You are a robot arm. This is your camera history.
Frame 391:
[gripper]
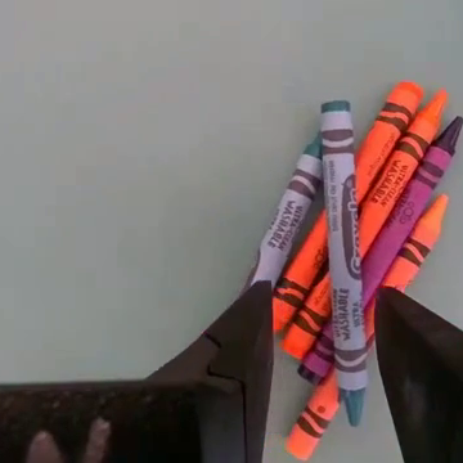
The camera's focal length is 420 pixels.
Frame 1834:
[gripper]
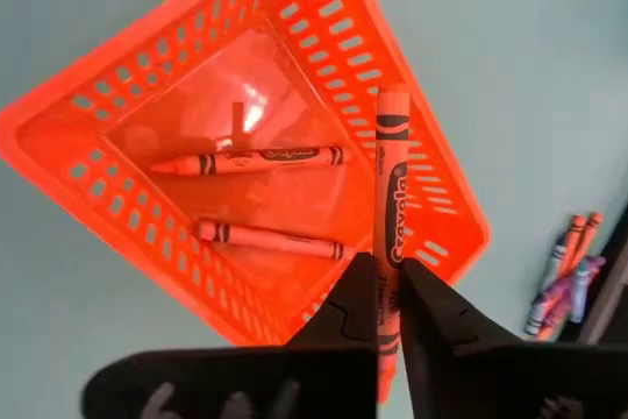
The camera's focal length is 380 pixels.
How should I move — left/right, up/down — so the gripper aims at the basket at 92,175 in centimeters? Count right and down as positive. [-9, -3]
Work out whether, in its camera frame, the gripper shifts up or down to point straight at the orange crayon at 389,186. up
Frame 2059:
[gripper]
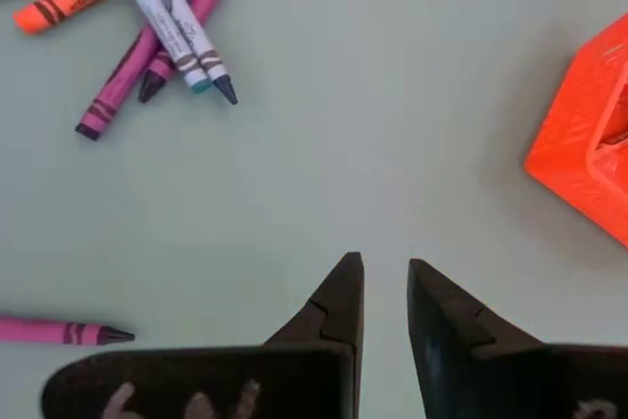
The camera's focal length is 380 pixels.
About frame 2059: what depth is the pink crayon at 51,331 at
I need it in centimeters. 15
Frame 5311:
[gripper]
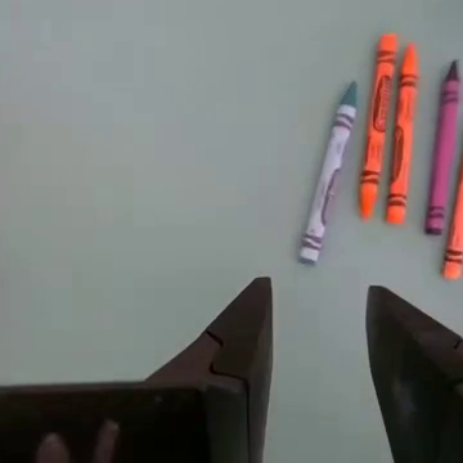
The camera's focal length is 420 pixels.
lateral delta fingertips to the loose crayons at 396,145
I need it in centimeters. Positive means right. 5
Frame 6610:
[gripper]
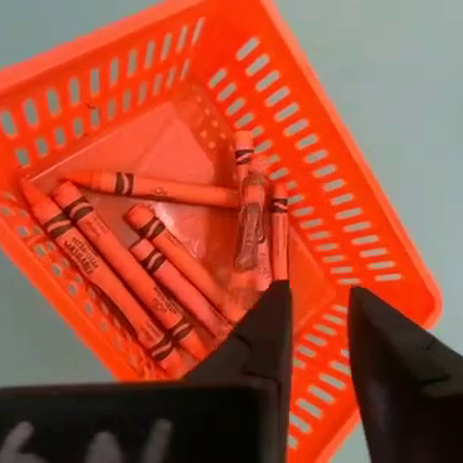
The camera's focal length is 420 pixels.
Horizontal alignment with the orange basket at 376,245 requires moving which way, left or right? right
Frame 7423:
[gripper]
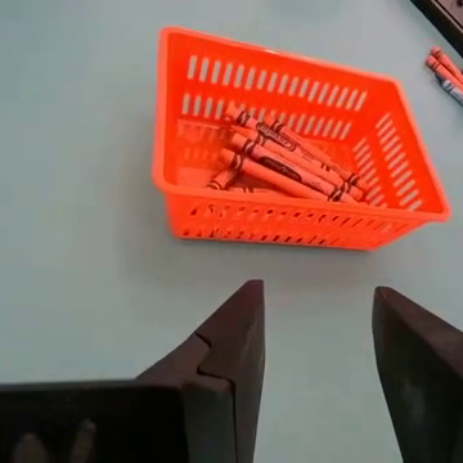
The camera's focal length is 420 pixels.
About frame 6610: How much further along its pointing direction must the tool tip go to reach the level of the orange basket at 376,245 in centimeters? 7
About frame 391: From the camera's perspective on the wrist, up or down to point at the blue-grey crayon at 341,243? up
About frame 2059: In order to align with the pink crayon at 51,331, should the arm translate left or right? left
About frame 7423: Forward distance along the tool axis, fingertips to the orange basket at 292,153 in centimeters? 16
